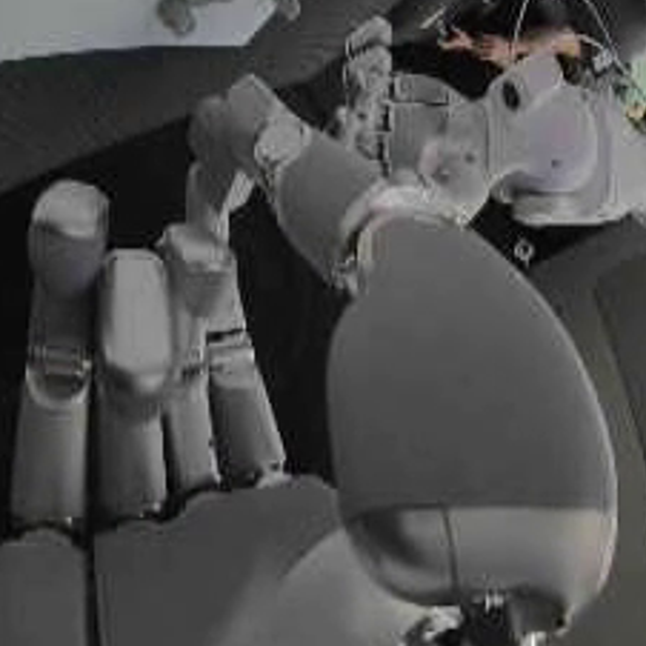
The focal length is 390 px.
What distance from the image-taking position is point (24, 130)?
19.5cm

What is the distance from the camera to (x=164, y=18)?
19.1 centimetres

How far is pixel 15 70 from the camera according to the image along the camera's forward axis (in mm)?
144

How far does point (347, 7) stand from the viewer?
18.88 inches

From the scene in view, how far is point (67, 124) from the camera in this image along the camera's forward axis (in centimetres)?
23.5

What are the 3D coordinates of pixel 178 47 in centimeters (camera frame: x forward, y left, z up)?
(26.7, 11.7, 18.0)

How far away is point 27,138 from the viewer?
205mm

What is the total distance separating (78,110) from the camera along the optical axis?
232 mm

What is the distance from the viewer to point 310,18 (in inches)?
16.54

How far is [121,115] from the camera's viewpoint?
297 millimetres
